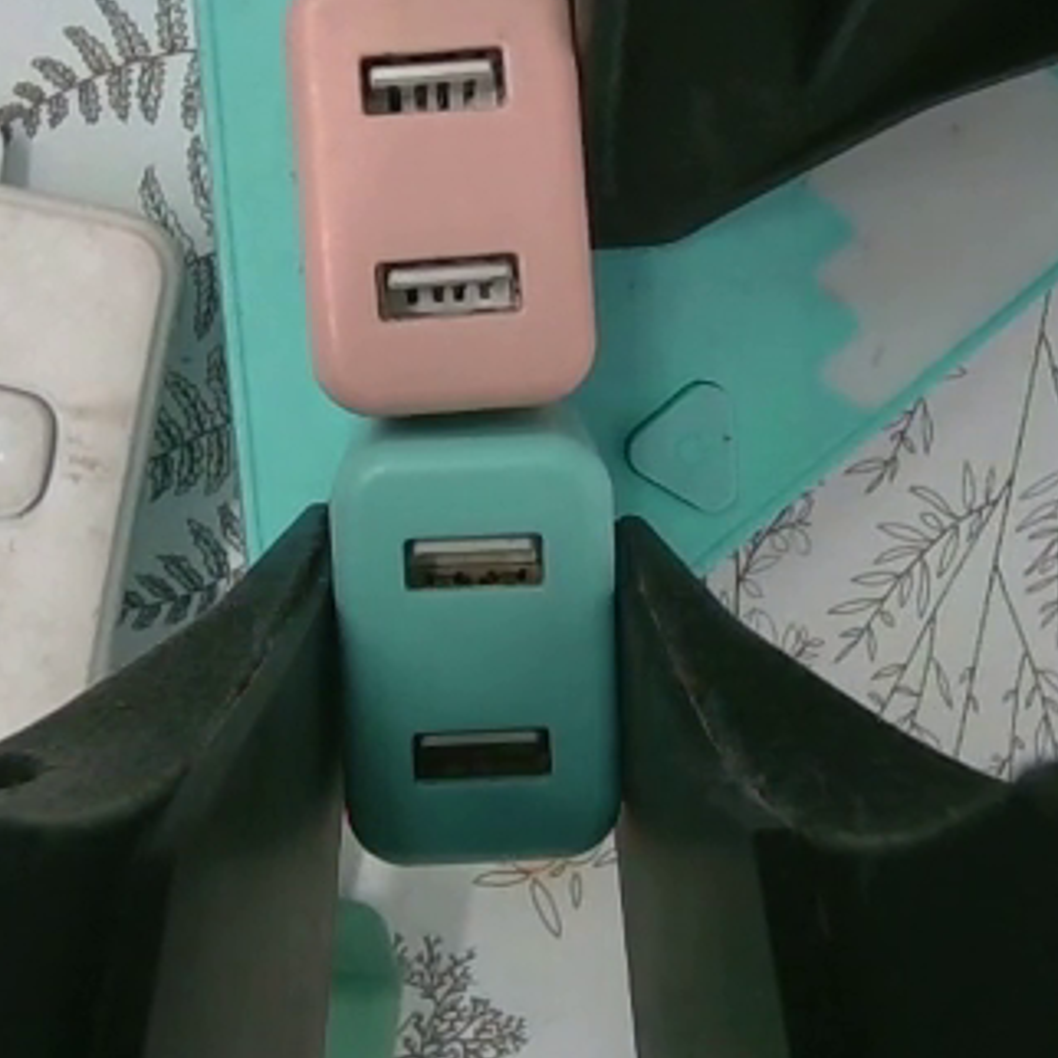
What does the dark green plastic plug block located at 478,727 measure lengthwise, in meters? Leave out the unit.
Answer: 0.041
